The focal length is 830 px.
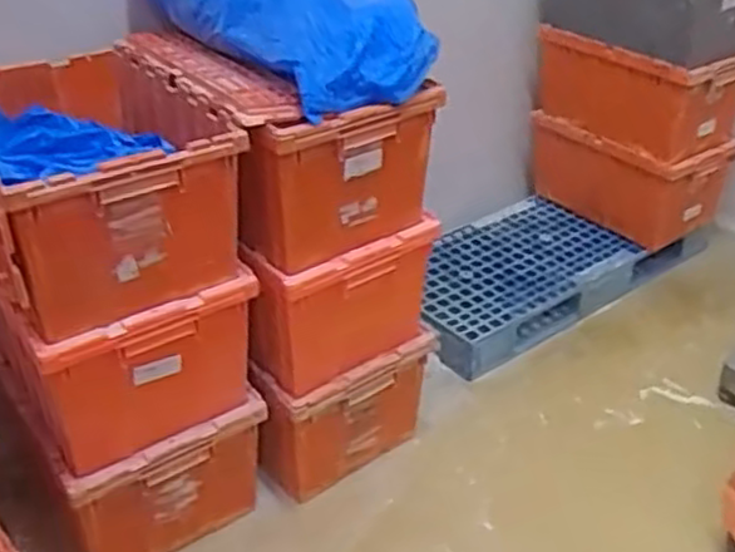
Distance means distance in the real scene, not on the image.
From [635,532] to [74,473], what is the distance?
1230 millimetres

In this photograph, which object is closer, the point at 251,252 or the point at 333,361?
the point at 251,252

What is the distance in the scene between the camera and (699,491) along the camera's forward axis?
6.684 ft

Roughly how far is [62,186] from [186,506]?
86.5 centimetres

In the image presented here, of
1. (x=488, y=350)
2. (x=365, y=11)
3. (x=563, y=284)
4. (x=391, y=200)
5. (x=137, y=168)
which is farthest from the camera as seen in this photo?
(x=563, y=284)

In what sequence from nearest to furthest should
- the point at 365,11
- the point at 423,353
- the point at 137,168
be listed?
the point at 137,168 < the point at 365,11 < the point at 423,353

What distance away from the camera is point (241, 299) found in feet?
5.553

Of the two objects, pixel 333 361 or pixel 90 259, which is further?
pixel 333 361

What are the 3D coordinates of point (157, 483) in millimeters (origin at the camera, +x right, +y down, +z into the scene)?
(-424, 420, 1787)

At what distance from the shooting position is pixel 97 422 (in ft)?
5.408

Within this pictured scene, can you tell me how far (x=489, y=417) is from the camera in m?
2.385

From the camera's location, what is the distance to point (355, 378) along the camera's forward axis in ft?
6.449

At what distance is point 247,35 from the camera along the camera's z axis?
170.0 centimetres

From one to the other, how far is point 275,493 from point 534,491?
2.135 feet

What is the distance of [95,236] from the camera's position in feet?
4.791

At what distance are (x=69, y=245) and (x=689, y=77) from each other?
6.757 ft

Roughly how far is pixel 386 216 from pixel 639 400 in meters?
1.080

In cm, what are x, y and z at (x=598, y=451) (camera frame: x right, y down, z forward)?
(62.7, 47.2, 225.6)

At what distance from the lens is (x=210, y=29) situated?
1796 millimetres

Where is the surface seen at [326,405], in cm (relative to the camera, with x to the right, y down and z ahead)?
(-8.9, 29.1, 192.9)

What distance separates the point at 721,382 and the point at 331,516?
1178 millimetres

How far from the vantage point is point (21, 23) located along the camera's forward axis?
158.3 centimetres

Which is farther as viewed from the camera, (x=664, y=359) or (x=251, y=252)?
(x=664, y=359)
